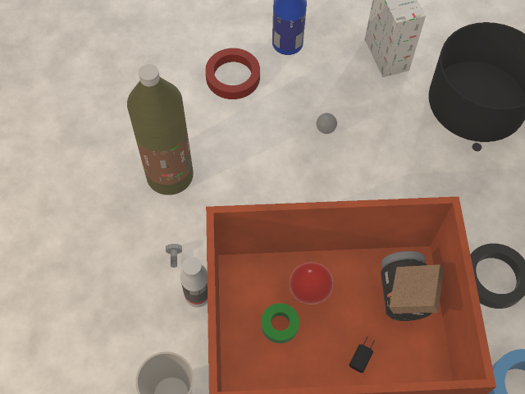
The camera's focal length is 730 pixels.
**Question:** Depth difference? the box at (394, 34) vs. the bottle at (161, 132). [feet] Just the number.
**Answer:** 0.6

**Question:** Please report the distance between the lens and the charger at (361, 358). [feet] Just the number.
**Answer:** 3.9

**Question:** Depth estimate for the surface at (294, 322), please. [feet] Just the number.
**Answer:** 4.0

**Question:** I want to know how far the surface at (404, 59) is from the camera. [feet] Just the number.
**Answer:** 4.7

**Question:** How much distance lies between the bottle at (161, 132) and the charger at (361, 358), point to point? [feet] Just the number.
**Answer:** 1.6

